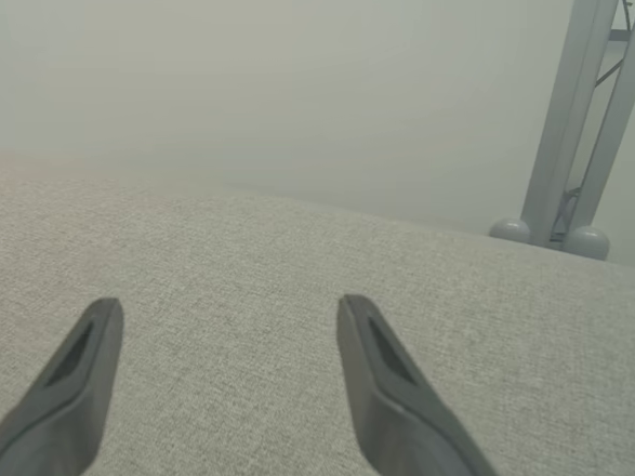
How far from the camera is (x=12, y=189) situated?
14.83 inches

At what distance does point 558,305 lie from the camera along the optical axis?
0.890 ft

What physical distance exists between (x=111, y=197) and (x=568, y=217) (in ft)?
1.551

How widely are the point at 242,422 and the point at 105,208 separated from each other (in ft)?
0.710

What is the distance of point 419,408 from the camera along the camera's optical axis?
0.079 metres

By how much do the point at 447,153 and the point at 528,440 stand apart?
17.81 inches

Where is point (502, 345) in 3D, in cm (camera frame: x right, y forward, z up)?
(7.5, 23.7, -4.5)

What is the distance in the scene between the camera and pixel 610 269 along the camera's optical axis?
314 mm

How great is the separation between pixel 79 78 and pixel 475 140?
54.4 cm

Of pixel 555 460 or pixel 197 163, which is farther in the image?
pixel 197 163

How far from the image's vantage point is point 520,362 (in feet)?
0.745

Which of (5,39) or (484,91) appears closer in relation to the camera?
(484,91)

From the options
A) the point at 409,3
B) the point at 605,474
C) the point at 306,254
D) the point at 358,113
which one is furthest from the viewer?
the point at 358,113

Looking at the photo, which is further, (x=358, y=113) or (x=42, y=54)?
(x=42, y=54)

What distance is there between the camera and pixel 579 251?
0.611 meters

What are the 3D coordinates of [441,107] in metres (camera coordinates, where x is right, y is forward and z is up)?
(0.124, 0.589, 0.133)

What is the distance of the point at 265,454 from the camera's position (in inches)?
6.94

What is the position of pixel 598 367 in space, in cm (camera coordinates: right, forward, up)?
(10.9, 22.9, -5.1)

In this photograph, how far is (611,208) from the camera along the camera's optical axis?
0.590 metres

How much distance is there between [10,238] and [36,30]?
57.5 centimetres

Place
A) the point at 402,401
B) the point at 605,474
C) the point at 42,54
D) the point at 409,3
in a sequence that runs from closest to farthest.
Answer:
the point at 402,401 < the point at 605,474 < the point at 409,3 < the point at 42,54

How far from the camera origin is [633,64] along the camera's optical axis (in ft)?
1.719

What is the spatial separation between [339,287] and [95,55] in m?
0.617
